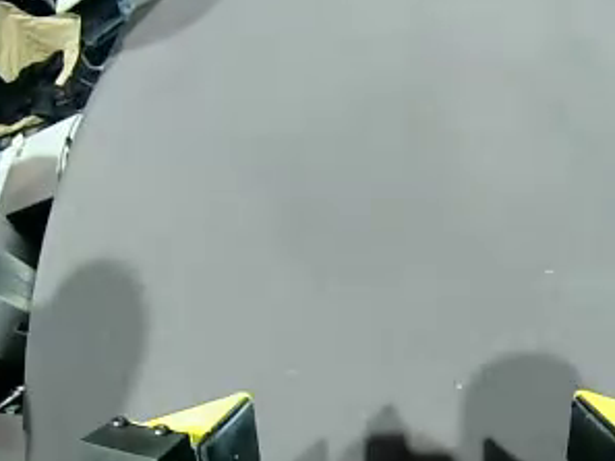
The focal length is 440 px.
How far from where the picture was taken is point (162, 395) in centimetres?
26.9

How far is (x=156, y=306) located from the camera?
302 mm

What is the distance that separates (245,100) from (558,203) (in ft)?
0.880

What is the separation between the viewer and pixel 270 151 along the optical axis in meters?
0.337

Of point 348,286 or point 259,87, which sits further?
point 259,87

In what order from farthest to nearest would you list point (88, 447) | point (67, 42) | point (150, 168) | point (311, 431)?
point (67, 42) > point (150, 168) > point (311, 431) > point (88, 447)

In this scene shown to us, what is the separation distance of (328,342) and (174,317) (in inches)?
4.43

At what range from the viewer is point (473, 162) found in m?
0.282

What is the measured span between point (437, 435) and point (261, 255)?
0.160 metres

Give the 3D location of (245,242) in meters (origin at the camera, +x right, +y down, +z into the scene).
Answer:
(-0.043, 0.008, 0.304)

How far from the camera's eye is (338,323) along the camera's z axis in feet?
0.846

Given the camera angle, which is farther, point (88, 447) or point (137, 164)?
point (137, 164)

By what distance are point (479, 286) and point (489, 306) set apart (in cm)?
1.4

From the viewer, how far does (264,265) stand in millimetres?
291

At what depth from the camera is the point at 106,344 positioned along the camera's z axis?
301 mm

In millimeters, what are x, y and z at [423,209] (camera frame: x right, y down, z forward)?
(74, -14, 276)

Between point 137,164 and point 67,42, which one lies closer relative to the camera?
point 137,164

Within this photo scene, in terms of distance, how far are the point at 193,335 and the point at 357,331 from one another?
0.111 m

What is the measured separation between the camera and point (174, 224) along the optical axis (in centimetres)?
33.2

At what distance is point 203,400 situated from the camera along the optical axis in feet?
0.848

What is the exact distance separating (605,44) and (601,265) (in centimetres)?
22.5

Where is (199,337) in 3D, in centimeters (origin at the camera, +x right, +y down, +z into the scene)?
(-7.4, 6.9, 28.1)

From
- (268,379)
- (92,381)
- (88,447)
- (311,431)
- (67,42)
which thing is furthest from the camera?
(67,42)
